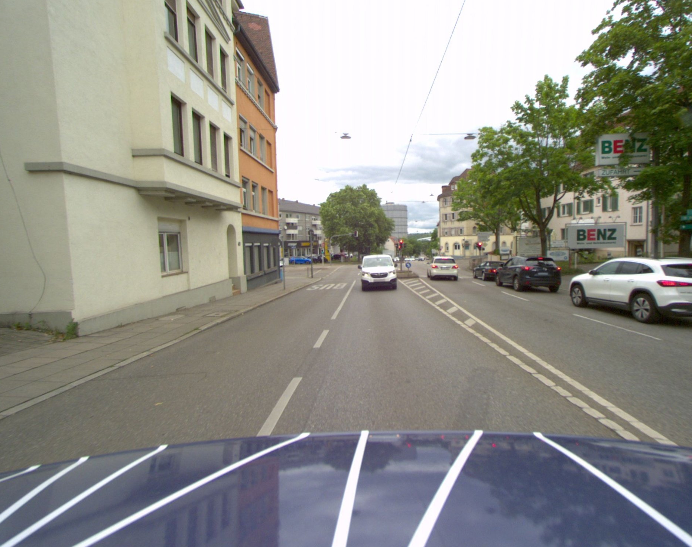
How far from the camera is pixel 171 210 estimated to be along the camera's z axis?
11.3 metres

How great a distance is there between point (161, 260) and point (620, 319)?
13877 mm

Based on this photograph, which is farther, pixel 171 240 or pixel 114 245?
pixel 171 240

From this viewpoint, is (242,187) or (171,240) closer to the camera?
(171,240)

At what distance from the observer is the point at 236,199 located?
14497 millimetres

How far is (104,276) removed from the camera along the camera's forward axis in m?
8.53

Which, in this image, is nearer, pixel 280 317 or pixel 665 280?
pixel 665 280

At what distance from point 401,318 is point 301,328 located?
2724mm

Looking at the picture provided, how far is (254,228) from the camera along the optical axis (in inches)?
764

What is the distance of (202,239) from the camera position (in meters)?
13.3

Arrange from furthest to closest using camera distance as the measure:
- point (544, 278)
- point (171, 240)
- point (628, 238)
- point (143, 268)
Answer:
1. point (628, 238)
2. point (544, 278)
3. point (171, 240)
4. point (143, 268)

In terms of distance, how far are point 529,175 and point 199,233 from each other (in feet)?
60.1

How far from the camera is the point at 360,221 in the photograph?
71262mm

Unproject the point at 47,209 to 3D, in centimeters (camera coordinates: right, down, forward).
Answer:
(-621, -135, 739)

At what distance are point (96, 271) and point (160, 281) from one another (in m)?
2.59

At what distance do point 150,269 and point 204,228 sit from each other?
145 inches

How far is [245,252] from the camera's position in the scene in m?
18.2

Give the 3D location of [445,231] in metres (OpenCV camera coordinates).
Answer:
(21.49, -9.03, 70.02)

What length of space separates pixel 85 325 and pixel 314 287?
1445 centimetres

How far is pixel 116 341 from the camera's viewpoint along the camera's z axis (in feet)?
26.1

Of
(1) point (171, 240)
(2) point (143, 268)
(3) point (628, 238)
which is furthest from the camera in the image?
(3) point (628, 238)

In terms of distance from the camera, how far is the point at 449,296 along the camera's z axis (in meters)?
13.8

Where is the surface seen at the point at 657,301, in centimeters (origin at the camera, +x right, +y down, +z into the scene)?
(709, 65, 722)
